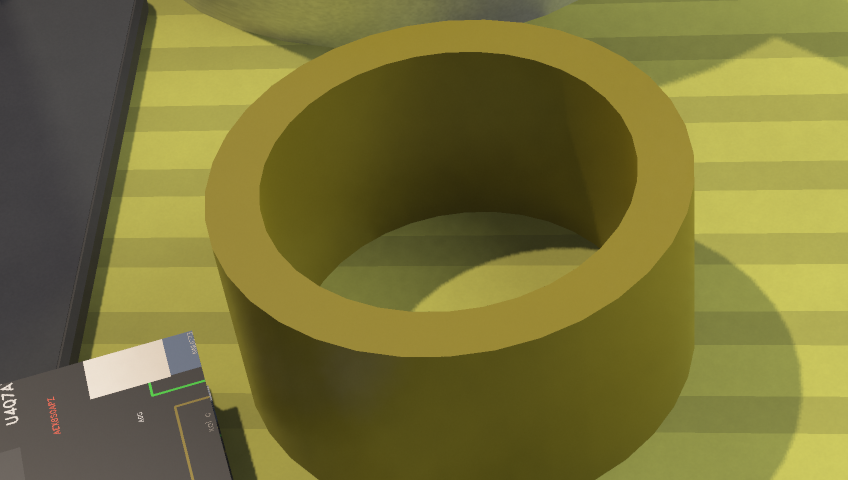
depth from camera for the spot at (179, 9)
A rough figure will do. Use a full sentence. The photo places the spot at (179, 9) at a depth of 484 mm.
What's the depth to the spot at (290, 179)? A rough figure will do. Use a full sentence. The spot at (290, 179) has a depth from the camera of 377 mm.
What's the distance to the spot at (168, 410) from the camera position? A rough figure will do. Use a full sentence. Relative to the camera, the spot at (168, 410) sits at a depth of 357 mm.
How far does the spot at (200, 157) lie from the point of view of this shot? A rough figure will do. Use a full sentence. Along the camera's viewing axis, the spot at (200, 157) is 439 mm out.
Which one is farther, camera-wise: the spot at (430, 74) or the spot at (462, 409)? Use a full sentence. As for the spot at (430, 74) and the spot at (462, 409), the farther away is the spot at (430, 74).
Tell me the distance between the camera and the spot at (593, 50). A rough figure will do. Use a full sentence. The camera is separated from the spot at (593, 50) by 377 mm.
